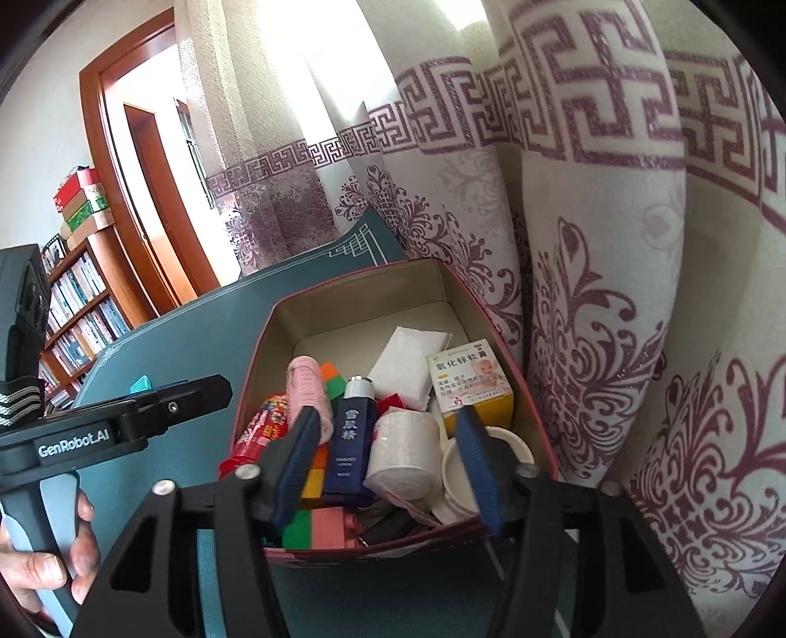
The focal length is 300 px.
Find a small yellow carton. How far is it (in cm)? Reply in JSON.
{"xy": [467, 375], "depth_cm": 18.2}
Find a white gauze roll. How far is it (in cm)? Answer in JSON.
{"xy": [405, 462], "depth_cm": 13.5}
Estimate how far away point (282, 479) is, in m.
0.075
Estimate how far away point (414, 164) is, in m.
0.242
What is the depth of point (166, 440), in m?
0.263
